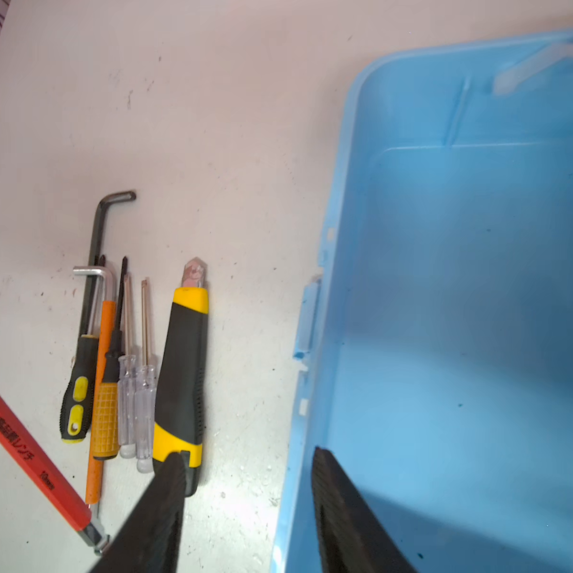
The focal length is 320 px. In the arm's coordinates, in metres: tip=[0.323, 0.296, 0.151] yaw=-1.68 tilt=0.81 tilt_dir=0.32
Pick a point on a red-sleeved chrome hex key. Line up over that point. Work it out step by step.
Red-sleeved chrome hex key: pixel (1, 427)
Going straight down, the gripper lands at: (294, 432)
Error right in the picture: about -0.134 m
Error up in the picture: about 0.001 m
Picture right, in the arm's axes = (cos(yaw), sin(yaw)) = (cos(-1.68), sin(-1.68)) = (-0.109, -0.994)
Picture up, in the arm's axes = (-sin(yaw), cos(yaw)) = (0.994, -0.109)
Move = error right * picture right + error up * picture up = -0.134 * (-0.109, -0.994) + 0.001 * (0.994, -0.109) = (0.016, 0.133) m
New position = tip + move = (0.323, 0.296) + (0.016, 0.133) = (0.339, 0.429) m
Length of the move = sqrt(0.016^2 + 0.133^2) = 0.134 m
Lined up before moving (within 0.02 m)? 0.134 >= 0.02, so no
